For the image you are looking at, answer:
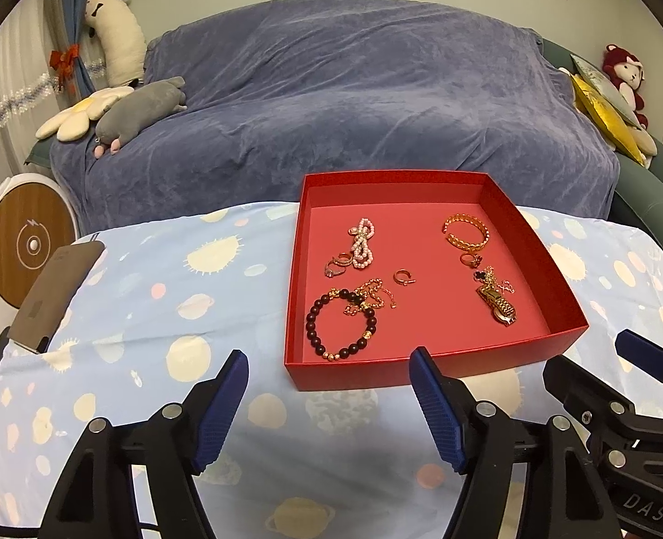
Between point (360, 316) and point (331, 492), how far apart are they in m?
0.146

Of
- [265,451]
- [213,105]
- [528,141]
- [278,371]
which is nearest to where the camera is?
[265,451]

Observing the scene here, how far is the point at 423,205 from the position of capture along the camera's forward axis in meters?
0.345

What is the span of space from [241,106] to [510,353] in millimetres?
1034

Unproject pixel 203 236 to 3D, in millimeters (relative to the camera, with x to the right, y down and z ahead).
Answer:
(-162, -43, 328)

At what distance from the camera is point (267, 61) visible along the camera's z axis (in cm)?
87.8

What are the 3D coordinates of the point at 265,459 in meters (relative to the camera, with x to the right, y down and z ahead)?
(-0.045, 0.129, 0.157)

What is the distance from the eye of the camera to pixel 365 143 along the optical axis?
2.266 feet

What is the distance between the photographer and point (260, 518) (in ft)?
0.411

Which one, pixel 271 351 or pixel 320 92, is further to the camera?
pixel 320 92

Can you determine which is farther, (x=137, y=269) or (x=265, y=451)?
(x=137, y=269)

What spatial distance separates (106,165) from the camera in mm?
711

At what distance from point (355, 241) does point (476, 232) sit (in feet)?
0.490

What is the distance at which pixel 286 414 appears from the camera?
18.2cm

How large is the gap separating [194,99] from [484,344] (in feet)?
4.453

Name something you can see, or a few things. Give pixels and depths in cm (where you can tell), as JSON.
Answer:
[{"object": "shallow tray", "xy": [396, 322], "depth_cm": 23.3}, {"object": "tangled gold chain", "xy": [371, 295]}, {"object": "gold bangle", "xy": [466, 231]}, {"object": "gold watch", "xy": [500, 303], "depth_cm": 22.1}, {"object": "lone gold ring", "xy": [404, 277]}, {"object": "pale blue cloth", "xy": [169, 305], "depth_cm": 25.4}]

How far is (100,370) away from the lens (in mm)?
199

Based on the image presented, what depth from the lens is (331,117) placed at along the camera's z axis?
2.239 feet
